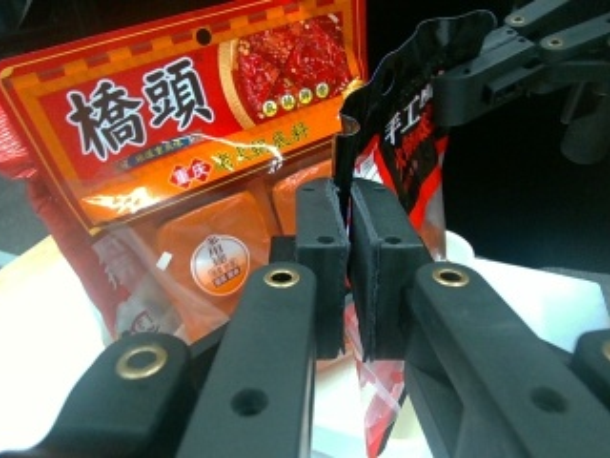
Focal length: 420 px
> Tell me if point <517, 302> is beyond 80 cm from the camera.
No
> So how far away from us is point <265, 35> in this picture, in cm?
21.8 cm
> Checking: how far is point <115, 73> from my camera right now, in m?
0.191 m
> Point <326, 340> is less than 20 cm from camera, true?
Yes
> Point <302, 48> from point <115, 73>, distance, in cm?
9.8 cm
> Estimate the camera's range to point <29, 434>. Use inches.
10.9 in
